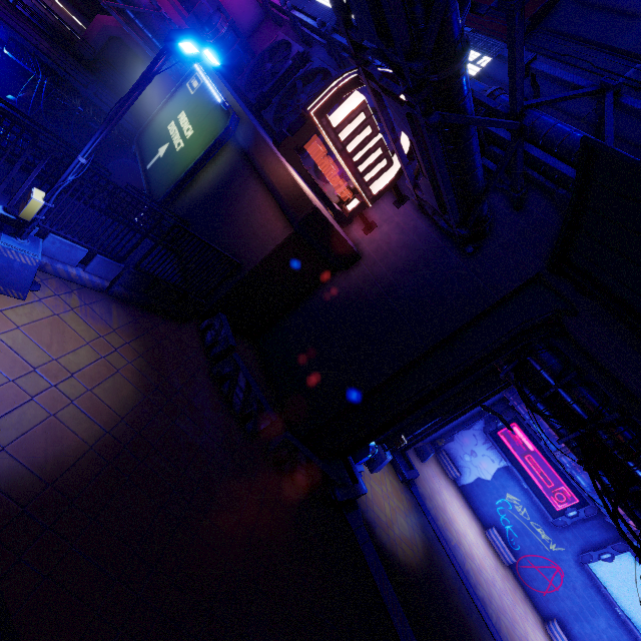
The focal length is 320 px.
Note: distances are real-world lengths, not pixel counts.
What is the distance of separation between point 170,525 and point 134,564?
89cm

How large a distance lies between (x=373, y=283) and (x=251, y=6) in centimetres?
2448

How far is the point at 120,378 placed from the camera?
7383mm

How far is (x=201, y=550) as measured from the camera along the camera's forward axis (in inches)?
250

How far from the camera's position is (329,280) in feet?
42.2

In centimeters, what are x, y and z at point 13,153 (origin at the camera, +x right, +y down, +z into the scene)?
(-878, -477, 917)

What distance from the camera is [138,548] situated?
5512 millimetres

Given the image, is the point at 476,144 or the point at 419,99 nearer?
the point at 419,99

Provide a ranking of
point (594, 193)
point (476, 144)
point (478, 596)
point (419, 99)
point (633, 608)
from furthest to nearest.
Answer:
point (633, 608) > point (478, 596) > point (476, 144) > point (594, 193) > point (419, 99)

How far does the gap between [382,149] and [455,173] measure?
3.01m

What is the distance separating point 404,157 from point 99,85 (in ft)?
71.6

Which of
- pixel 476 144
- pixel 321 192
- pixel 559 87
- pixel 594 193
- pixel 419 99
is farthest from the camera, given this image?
pixel 559 87

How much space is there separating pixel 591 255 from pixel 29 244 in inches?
487

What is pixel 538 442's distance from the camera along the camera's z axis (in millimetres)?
23344

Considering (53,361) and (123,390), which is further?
(123,390)

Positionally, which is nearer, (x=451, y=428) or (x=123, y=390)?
(x=123, y=390)

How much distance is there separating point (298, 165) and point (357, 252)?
13.1 ft

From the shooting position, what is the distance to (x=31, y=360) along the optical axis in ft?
20.0

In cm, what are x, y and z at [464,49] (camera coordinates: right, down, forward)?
(241, -454, 538)

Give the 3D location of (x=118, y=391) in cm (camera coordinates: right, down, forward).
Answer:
(-449, 157, 713)

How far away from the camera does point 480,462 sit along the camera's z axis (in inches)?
1025

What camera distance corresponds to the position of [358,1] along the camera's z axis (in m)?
5.23

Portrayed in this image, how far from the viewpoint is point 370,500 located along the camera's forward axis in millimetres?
13039
